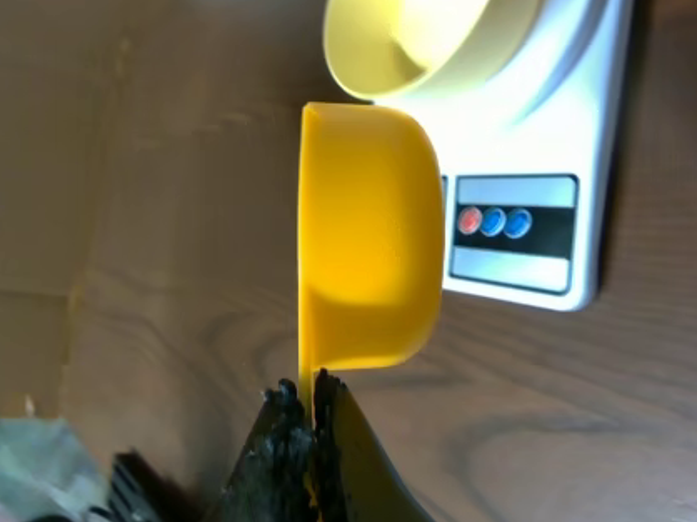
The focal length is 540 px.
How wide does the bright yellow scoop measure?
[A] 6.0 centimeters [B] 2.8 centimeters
[B]
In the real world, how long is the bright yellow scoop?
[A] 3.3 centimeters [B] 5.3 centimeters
[B]
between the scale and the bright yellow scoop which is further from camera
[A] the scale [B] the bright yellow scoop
[A]
